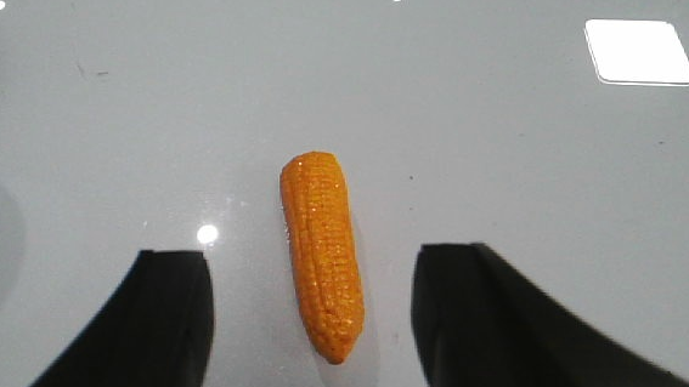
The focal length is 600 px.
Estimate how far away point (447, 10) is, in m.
0.551
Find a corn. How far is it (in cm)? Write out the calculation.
Position in the image: (315, 194)
Opposite edges: (308, 153), (339, 363)
Size in the image = sqrt((339 - 308)^2 + (363 - 153)^2) = 212 px
Real size: about 13.1 cm
Depth = focal length * real size / size in the image = 600 * 13.1 / 212 = 37.1 cm
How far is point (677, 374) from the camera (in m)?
0.336
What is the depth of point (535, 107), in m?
0.468
